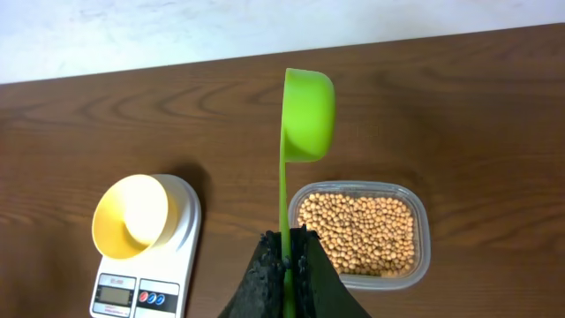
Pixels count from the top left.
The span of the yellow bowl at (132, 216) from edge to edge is 125 mm.
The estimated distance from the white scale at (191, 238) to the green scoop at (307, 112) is 359 mm.
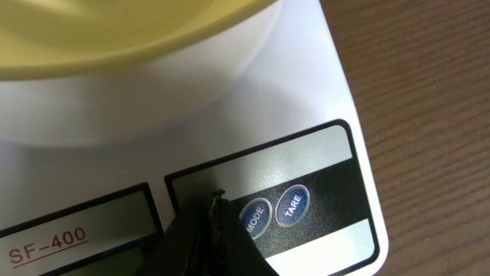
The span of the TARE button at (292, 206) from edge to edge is 15 mm.
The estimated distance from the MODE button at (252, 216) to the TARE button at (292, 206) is 15 mm.
